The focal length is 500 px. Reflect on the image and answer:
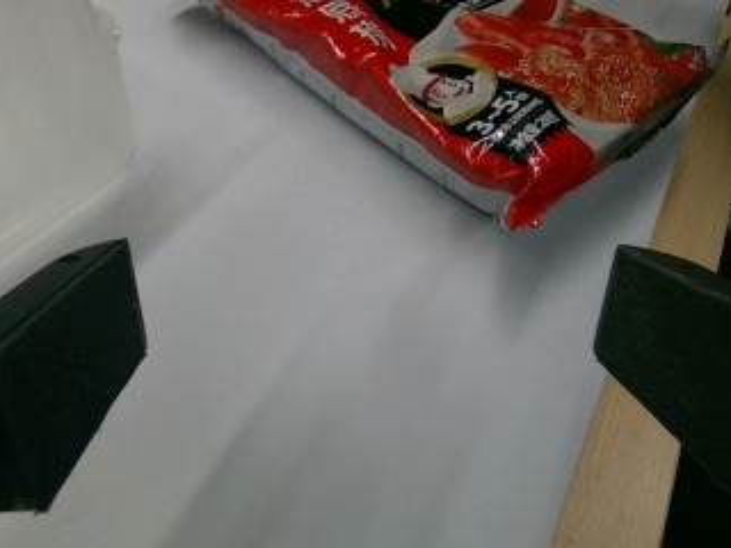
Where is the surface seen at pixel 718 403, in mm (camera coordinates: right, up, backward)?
(52, -19, -76)

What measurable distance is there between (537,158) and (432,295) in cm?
5.7

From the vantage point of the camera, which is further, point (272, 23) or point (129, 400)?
point (272, 23)

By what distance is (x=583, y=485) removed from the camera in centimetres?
15.0

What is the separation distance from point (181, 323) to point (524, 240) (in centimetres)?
13.2

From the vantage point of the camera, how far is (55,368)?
0.066m

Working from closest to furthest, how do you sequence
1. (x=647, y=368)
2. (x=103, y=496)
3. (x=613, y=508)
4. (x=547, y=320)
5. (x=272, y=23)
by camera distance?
(x=647, y=368)
(x=103, y=496)
(x=613, y=508)
(x=547, y=320)
(x=272, y=23)

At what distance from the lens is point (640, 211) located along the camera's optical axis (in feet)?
0.712

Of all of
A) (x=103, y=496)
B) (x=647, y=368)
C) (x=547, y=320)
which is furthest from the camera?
(x=547, y=320)

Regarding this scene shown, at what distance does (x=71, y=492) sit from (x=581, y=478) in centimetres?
14.4

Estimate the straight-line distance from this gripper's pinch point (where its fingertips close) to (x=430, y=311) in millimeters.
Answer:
66

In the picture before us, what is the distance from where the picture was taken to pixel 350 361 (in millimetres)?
158

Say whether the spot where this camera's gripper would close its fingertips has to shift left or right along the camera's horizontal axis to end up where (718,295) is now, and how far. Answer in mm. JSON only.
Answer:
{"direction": "right", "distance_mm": 48}

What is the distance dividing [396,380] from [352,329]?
22mm

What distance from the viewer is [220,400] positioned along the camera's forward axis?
0.146 m

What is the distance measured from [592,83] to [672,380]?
143mm

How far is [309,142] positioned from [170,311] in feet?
0.323

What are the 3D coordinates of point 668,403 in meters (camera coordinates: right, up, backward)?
(0.049, -0.021, -0.084)

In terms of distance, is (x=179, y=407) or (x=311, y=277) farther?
(x=311, y=277)

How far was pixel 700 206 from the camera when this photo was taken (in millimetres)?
235

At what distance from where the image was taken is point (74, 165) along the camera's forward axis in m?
0.165

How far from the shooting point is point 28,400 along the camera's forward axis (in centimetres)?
6.1

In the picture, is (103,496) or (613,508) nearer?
(103,496)

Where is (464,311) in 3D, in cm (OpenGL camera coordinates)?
(3.4, -1.3, -17.6)

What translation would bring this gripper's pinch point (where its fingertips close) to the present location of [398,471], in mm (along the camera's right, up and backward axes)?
(6, -54, -29)

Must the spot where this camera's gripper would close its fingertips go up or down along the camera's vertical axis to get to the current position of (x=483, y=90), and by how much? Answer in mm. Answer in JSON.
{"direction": "up", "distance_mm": 70}

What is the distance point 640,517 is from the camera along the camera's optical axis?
147 millimetres
